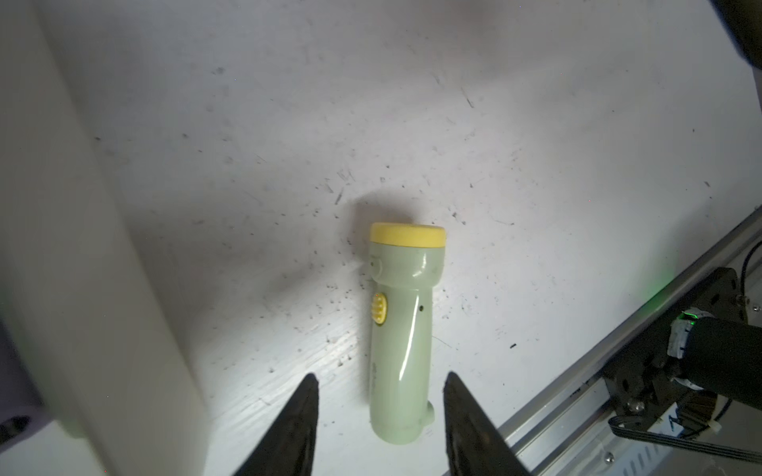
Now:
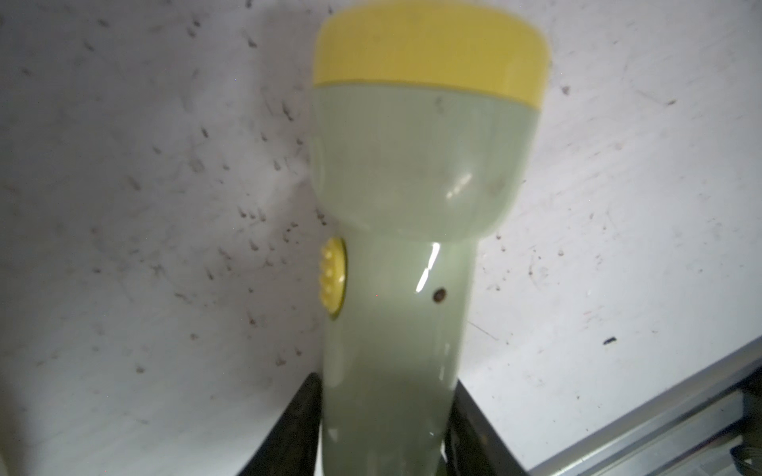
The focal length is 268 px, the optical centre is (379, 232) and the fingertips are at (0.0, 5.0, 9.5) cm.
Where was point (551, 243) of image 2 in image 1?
[470, 292]
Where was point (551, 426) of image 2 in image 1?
[491, 405]
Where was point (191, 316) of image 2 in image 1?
[300, 339]
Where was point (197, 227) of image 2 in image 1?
[307, 293]
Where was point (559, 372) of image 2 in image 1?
[489, 367]
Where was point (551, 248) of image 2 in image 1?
[470, 294]
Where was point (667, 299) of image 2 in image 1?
[539, 319]
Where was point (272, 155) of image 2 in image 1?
[342, 259]
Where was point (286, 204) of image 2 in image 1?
[346, 280]
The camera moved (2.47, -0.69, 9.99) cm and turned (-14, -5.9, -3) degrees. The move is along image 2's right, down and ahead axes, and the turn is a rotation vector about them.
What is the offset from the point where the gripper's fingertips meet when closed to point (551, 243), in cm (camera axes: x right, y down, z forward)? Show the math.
In image 1: (470, 292)
Lens distortion: small
With the camera's turn undone = (470, 292) rotated by (14, 5.9, 3) degrees = (498, 232)
Disparity in x = 498 - 551 = -53 px
Pixels from centre = 498 - 379 = 119 px
Depth = (focal length * move right - pixels from centre * move ahead) / disparity = (268 * 2.47 - 119 * 9.99) / (-53) = (661.96 - 1188.81) / (-53) = -526.85 / (-53) = 9.9 cm
Right of the camera = (x - centre x) * depth / focal length = (551 - 379) * 9.9 / 268 = 6.4 cm
Down from the camera = (y - centre y) * depth / focal length = (243 - 232) * 9.9 / 268 = 0.4 cm
Offset = (right, down, depth) - fingertips = (6.4, 0.4, 9.9) - (0.0, 5.0, 9.5) = (6.4, -4.6, 0.4) cm
Between the fingers? no
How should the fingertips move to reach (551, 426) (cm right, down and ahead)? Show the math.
In image 1: (491, 405)
Lens distortion: small
With the camera's turn undone = (491, 405) rotated by (14, 5.9, 3) degrees = (502, 334)
Disparity in y = 334 - 426 = -92 px
Pixels from centre = 334 - 232 = 102 px
Depth = (focal length * move down - pixels from centre * move ahead) / disparity = (268 * (-0.69) - 102 * 9.99) / (-92) = (-184.92 - 1018.98) / (-92) = -1203.9 / (-92) = 13.1 cm
Right of the camera ~ 8.5 cm
Down from the camera ~ 8.9 cm
Offset = (right, down, depth) - fingertips = (8.5, 8.9, 13.1) - (0.0, 5.0, 9.5) = (8.5, 3.9, 3.6) cm
Between the fingers? no
